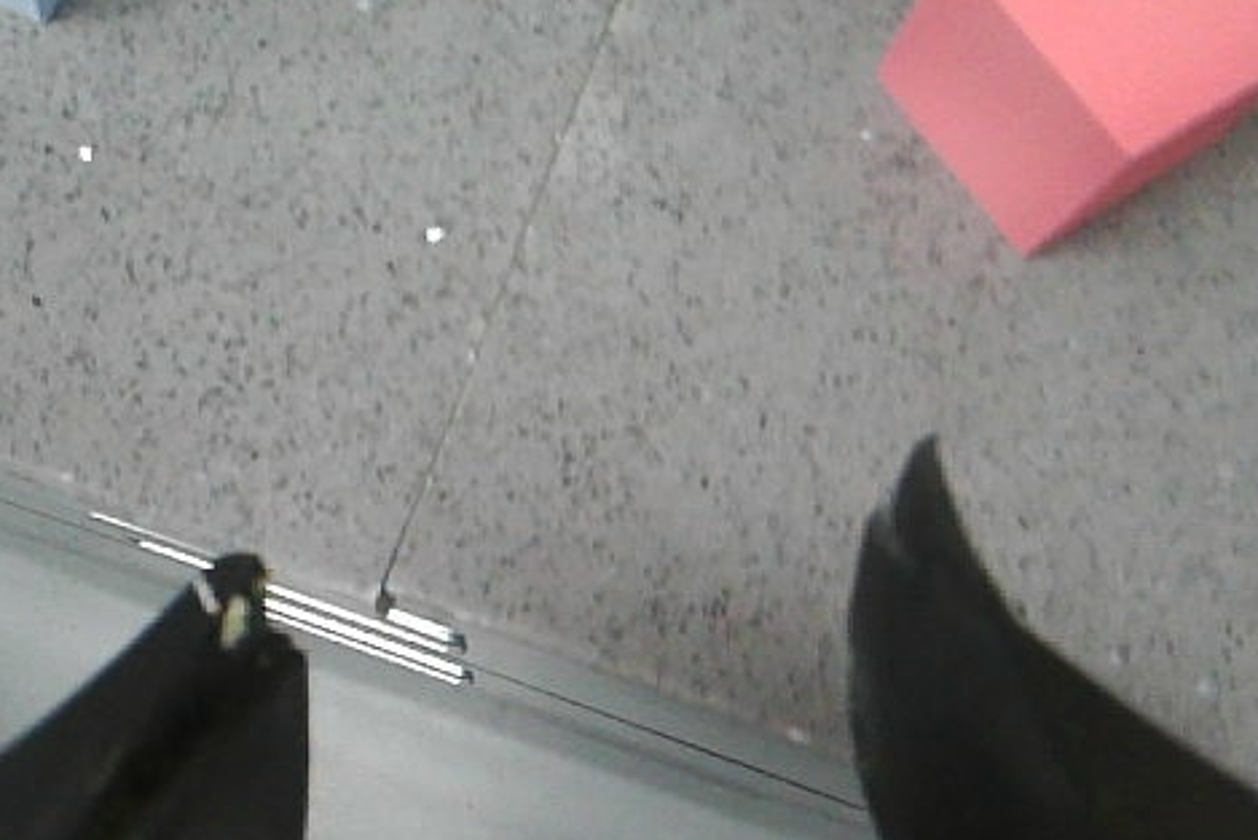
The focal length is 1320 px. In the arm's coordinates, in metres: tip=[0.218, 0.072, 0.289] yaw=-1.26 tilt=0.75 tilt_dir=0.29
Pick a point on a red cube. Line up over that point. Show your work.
Red cube: pixel (1101, 28)
Spot straight below the gripper: (546, 811)
Error right in the image ≈ 0.118 m
Error up in the image ≈ 0.141 m
Image right, in the arm's axes = (cos(yaw), sin(yaw)) = (cos(-1.26), sin(-1.26)) = (0.306, -0.952)
Image up, in the arm's axes = (-sin(yaw), cos(yaw)) = (0.952, 0.306)
Move = error right × image right + error up × image up = 0.118 × (0.306, -0.952) + 0.141 × (0.952, 0.306) = (0.170, -0.069) m
New position = tip + move = (0.218, 0.072) + (0.170, -0.069) = (0.388, 0.003) m
Length of the move = √(0.170² + (-0.069)²) = 0.183 m
Lined up to begin with (within 0.02 m)? 0.183 ≥ 0.02, so no
